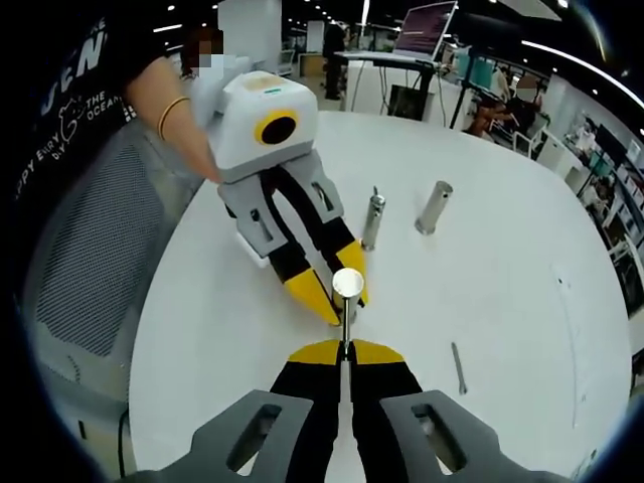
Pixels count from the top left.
Distance (the held pin at column 349, row 283, pixel column 478, row 160) = 0.459 m
straight-line distance pixel column 292, row 275 to pixel column 263, row 211 = 0.048 m
pixel column 263, row 211 distance from lens = 0.139 m
lens-to-held pin at column 349, row 283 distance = 0.126 m
lens-to-pixel column 292, row 275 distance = 0.136 m
pixel column 429, row 266 depth (from camera) = 0.211 m
depth to pixel column 184, row 340 = 0.150 m
spatial distance pixel column 184, row 340 to pixel column 171, row 317 = 0.031 m
